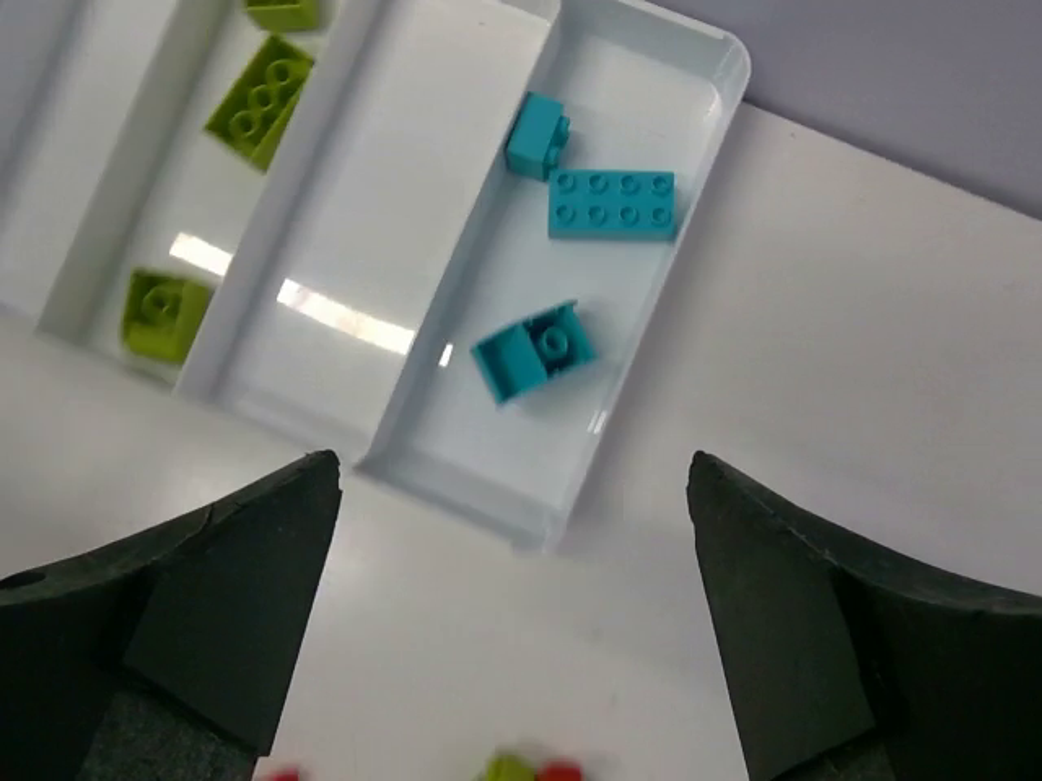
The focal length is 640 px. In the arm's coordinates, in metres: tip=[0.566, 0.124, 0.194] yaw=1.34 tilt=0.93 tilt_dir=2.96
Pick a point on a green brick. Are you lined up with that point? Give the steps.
Green brick: pixel (251, 117)
Spot straight below the gripper: (548, 442)
Gap right in the picture ≈ -0.145 m
Gap up in the picture ≈ 0.160 m
Picture right, in the arm's axes = (cos(yaw), sin(yaw)) = (cos(1.34), sin(1.34)) = (0.229, 0.973)
Picture up, in the arm's axes = (-sin(yaw), cos(yaw)) = (-0.973, 0.229)
Move = gap right × picture right + gap up × picture up = -0.145 × (0.229, 0.973) + 0.160 × (-0.973, 0.229) = (-0.189, -0.104) m
Target = tip + move = (0.566, 0.124) + (-0.189, -0.104) = (0.377, 0.020) m
Distance to move = √((-0.189)² + (-0.104)²) = 0.216 m
Lined up (within 0.02 m)? 0.216 ≥ 0.02, so no
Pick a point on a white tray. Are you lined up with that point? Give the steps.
White tray: pixel (411, 248)
Spot straight below the gripper: (548, 442)
Gap right in the picture ≈ -0.071 m
Gap up in the picture ≈ 0.099 m
Picture right, in the arm's axes = (cos(yaw), sin(yaw)) = (cos(1.34), sin(1.34)) = (0.229, 0.973)
Picture up, in the arm's axes = (-sin(yaw), cos(yaw)) = (-0.973, 0.229)
Move = gap right × picture right + gap up × picture up = -0.071 × (0.229, 0.973) + 0.099 × (-0.973, 0.229) = (-0.113, -0.046) m
Target = tip + move = (0.566, 0.124) + (-0.113, -0.046) = (0.453, 0.078) m
Distance to move = √((-0.113)² + (-0.046)²) = 0.122 m
Lined up (within 0.02 m)? 0.122 ≥ 0.02, so no
